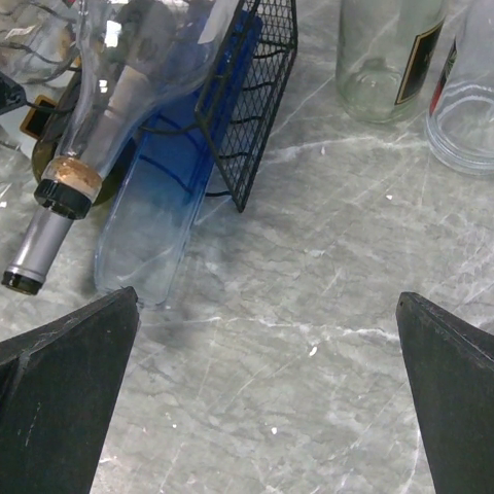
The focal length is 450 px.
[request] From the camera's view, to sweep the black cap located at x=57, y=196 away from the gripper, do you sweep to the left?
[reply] Yes
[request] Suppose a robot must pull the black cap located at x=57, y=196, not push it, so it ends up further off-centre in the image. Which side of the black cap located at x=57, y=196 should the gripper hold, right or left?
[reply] Left
